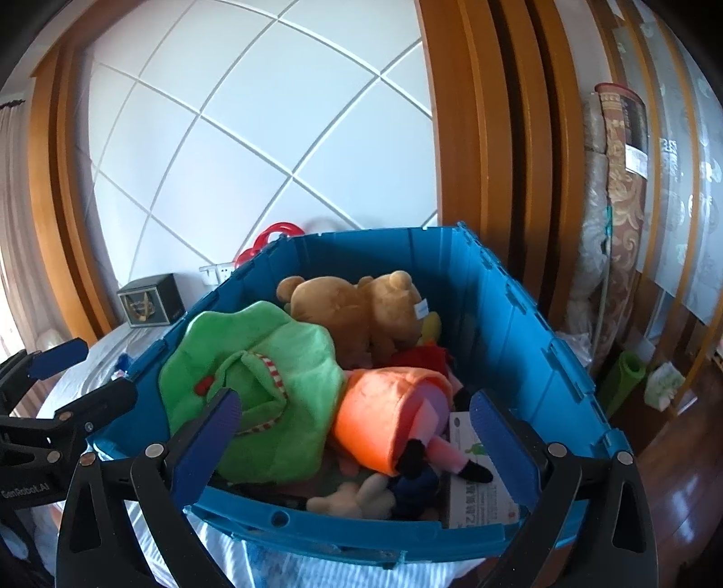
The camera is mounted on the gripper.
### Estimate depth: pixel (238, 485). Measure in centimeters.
The distance between the lens and pixel (238, 485) is 21.0 cm.

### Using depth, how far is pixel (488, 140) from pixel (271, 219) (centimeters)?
The real-world distance between pixel (488, 140) and pixel (271, 219) is approximately 69.7 cm.

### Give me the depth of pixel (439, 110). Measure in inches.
Relative to the camera, pixel (439, 110) sits at a depth of 22.5 in.

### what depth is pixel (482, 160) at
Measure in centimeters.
From the viewpoint of this photo, pixel (482, 160) is 62.1 cm away.

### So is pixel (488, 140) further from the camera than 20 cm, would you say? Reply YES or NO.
YES

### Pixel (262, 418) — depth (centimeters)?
Looking through the camera, pixel (262, 418) is about 24.4 cm away.

